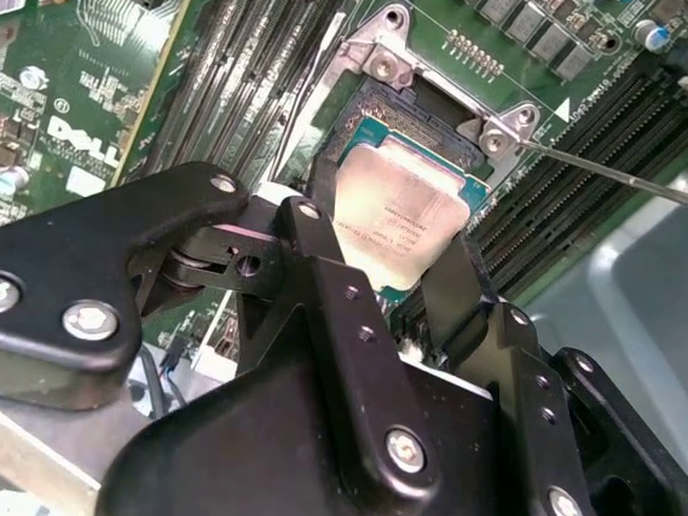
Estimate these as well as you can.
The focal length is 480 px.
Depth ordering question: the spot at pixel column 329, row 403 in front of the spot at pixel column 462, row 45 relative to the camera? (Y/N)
Y.
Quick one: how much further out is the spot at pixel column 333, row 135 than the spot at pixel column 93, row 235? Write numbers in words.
Nine centimetres.
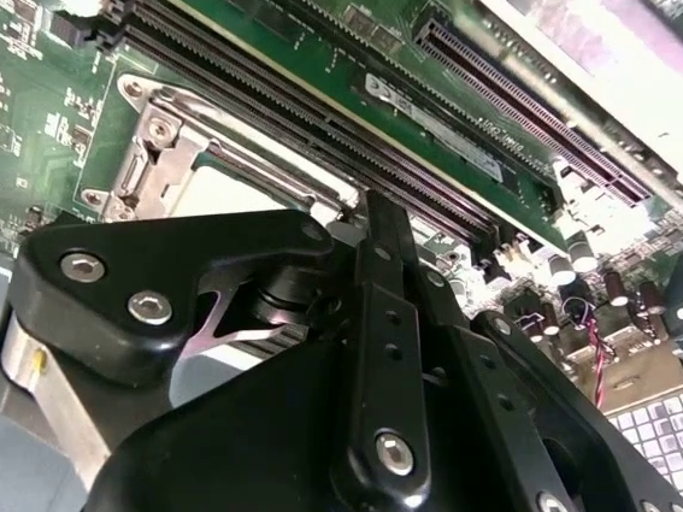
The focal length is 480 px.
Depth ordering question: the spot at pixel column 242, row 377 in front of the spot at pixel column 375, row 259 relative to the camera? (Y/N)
Y.
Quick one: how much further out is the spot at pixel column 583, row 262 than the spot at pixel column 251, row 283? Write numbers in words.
Six centimetres.
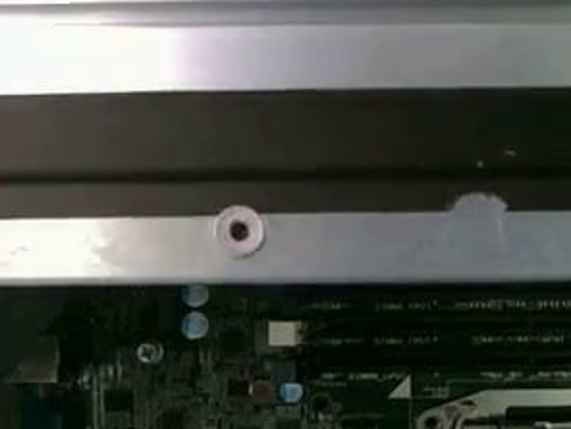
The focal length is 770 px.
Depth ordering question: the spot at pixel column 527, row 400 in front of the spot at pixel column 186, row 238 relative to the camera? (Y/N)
N.
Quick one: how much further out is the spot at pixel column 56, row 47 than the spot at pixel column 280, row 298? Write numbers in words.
Four centimetres.
